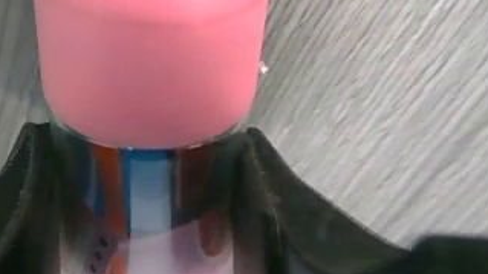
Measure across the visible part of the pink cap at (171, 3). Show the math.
Actual span ≈ 4.1 cm
Endpoints: (35, 3), (266, 3)
Span in pixels = 266 − 35 = 231 px
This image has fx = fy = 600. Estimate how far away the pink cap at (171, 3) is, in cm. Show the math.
Distance from the camera = focal length × actual span ÷ span in pixels = 600 × 4.1 ÷ 231 = 10.6 cm
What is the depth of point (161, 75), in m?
0.103
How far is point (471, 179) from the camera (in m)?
0.157
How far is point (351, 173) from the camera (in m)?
0.161
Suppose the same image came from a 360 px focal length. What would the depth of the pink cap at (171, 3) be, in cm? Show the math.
Distance from the camera = focal length × actual span ÷ span in pixels = 360 × 4.1 ÷ 231 = 6.4 cm
